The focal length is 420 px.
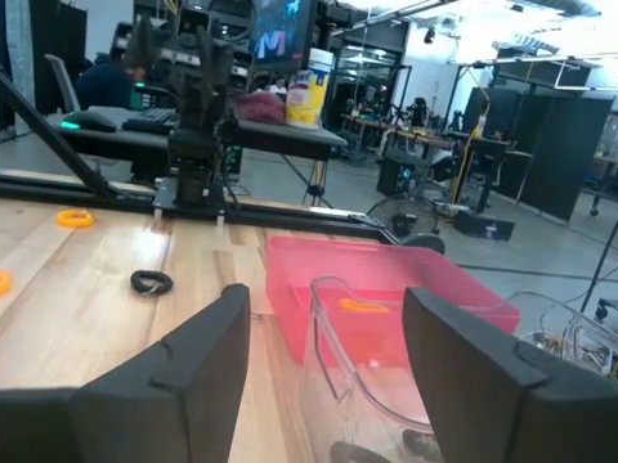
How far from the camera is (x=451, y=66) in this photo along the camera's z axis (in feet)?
17.237

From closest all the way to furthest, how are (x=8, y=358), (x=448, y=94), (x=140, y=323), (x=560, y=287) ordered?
(x=8, y=358)
(x=140, y=323)
(x=560, y=287)
(x=448, y=94)

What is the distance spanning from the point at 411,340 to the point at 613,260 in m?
5.169

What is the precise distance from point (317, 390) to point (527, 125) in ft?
18.987

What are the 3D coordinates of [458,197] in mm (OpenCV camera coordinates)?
(1723, -392, 4872)

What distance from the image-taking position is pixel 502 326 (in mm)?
463

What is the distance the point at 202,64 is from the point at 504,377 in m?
0.524

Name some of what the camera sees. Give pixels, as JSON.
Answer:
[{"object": "black ring", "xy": [151, 283]}]

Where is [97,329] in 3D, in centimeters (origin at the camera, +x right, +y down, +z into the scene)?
(-20.3, 9.5, 38.9)

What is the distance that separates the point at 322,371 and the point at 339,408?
0.121ft

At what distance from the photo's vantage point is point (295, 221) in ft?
2.592

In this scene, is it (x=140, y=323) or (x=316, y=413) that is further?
(x=140, y=323)

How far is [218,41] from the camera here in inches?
20.68

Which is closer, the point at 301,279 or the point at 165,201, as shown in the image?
the point at 301,279

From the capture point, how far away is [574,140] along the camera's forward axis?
197.21 inches

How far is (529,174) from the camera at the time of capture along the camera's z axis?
5.311 m

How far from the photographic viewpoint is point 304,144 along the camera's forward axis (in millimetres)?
1078

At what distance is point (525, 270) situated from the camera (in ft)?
11.721
